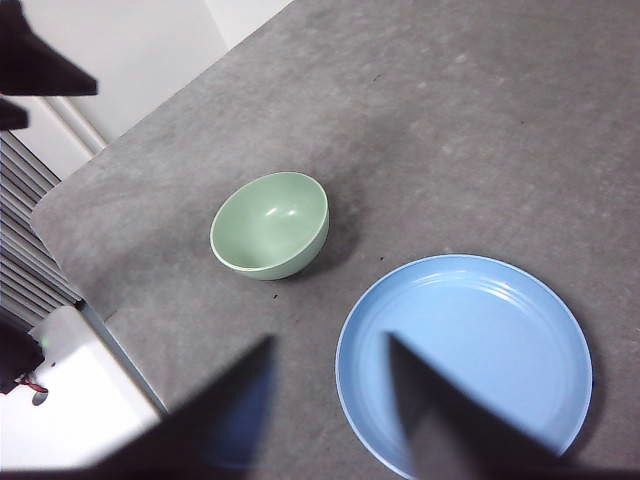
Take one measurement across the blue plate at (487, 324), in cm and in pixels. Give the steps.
True size ≈ 20.0 cm
Edges: (337, 380), (585, 341)
Size in the image = √((585 - 337)² + (380 - 341)²) = 251 px
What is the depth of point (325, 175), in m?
0.584
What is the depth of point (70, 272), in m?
0.609
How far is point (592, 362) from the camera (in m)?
0.364
